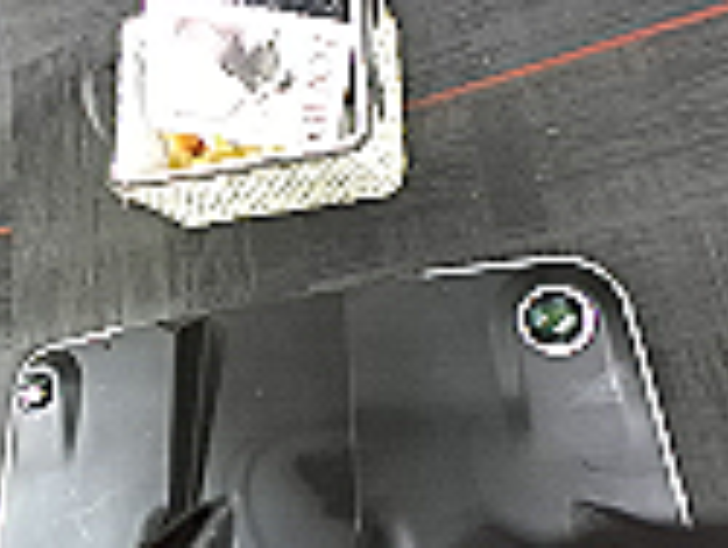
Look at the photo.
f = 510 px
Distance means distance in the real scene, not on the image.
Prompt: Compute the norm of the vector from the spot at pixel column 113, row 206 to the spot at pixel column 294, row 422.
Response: 24.9in

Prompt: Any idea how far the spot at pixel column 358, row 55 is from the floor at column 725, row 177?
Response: 18.2in

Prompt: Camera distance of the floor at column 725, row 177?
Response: 25.2in

